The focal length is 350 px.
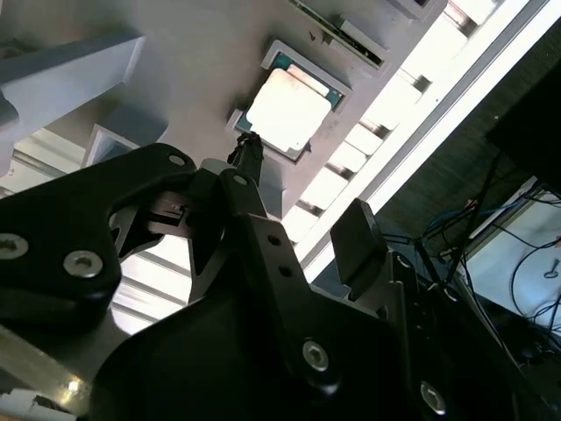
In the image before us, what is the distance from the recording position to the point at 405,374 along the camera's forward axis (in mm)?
72

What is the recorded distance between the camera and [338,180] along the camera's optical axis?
0.267m

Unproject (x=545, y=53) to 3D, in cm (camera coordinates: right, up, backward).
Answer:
(75.7, 44.0, -97.7)

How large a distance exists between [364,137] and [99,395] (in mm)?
228

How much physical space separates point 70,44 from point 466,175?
1.284m

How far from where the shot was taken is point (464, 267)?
3.782 ft

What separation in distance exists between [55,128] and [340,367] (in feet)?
0.849

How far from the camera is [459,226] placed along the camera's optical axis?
119.0 cm

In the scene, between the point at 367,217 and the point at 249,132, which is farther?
the point at 249,132

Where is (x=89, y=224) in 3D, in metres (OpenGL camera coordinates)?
(-0.041, -0.004, -0.075)

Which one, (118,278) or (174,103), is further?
(174,103)

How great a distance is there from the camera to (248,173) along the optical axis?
12.9 centimetres

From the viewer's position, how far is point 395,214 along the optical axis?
129.1 cm

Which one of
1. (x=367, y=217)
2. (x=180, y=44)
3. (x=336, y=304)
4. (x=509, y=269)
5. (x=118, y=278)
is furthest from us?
(x=509, y=269)

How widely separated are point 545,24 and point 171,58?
0.749 feet

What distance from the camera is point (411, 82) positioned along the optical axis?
0.228 meters

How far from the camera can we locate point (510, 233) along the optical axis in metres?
1.157

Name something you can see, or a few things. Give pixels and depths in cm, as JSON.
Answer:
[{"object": "cpu", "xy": [288, 110], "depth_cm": 21.5}]
